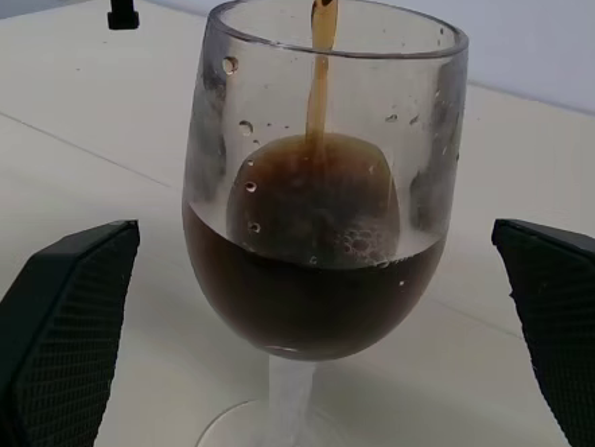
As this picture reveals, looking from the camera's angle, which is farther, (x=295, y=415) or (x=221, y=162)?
(x=295, y=415)

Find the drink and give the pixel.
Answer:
(303,295)

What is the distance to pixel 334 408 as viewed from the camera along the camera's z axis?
0.26 meters

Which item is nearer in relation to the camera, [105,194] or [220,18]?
[220,18]

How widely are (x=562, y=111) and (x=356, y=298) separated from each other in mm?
583

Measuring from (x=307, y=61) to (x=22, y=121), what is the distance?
1.418ft

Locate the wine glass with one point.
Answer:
[315,255]

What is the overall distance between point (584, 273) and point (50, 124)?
47.4 cm

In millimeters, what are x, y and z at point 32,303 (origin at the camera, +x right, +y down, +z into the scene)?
(-33, 10, 64)

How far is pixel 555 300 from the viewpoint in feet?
0.28

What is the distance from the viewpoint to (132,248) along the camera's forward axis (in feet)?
0.32

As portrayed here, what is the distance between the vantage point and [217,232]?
136mm

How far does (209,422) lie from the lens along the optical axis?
0.805 feet

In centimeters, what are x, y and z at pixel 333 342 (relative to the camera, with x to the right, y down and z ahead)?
(0.9, 3.1, 14.2)

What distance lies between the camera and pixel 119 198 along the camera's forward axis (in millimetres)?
381

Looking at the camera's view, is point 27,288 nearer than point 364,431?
Yes

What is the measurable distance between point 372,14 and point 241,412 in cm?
18.6

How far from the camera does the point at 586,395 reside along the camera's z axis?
7.8 centimetres

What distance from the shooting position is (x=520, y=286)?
3.83 inches
